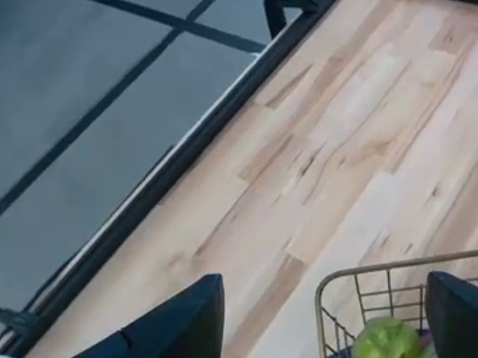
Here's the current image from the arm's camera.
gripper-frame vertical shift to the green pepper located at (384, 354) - Down: 15.7 centimeters.
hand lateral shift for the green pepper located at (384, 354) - Right: 6.5 centimeters.
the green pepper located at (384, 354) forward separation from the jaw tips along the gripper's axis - 18.4 centimeters.
